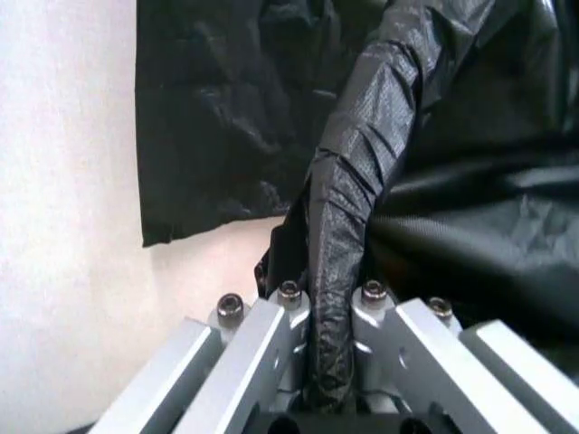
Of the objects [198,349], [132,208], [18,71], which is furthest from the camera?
[132,208]

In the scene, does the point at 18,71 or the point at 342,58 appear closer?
the point at 18,71

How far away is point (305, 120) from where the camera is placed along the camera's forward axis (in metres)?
0.34

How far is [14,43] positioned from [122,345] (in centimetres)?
26.9

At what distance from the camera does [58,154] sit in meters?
0.27

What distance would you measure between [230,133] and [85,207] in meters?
0.15

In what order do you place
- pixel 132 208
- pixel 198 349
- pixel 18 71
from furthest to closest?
1. pixel 132 208
2. pixel 18 71
3. pixel 198 349

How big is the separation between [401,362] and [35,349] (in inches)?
16.17

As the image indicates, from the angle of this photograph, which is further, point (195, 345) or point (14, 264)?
point (14, 264)

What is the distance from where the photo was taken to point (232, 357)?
7.1 centimetres

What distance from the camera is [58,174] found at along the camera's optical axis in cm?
27.3

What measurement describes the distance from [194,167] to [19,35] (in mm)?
148

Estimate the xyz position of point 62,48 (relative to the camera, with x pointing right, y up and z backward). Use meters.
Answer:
(-0.184, 0.105, -0.240)

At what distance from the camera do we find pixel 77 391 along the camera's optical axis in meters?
0.38

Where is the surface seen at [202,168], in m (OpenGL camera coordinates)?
(-0.086, 0.039, -0.300)

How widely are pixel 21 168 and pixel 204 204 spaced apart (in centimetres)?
16.0

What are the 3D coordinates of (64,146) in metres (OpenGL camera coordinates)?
(-0.203, 0.050, -0.267)

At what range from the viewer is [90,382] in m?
0.38

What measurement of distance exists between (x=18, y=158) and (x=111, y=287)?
13.2cm

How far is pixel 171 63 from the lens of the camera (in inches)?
9.42

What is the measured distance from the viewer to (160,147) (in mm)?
257

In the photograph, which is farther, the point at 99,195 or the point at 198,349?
the point at 99,195

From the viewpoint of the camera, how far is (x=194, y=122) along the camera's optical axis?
0.28 metres
